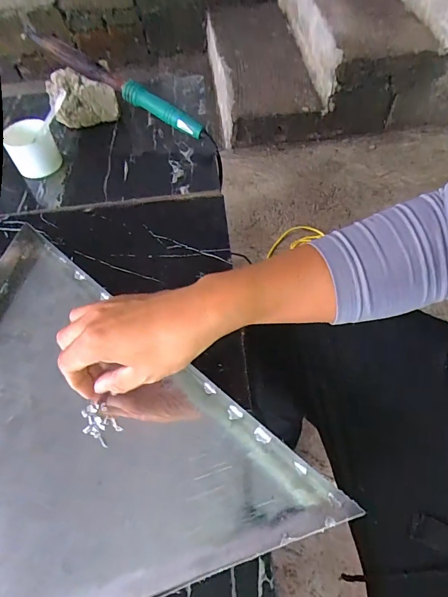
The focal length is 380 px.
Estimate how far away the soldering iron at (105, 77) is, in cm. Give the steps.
Opposite edges: (24, 28), (203, 134)
True size across the line of sight ≈ 30.3 cm
Apparent size = √((203 - 24)² + (134 - 28)²) = 208 px
Distance from the camera = focal length · true size / apparent size = 380 · 30.3 / 208 = 55.4 cm
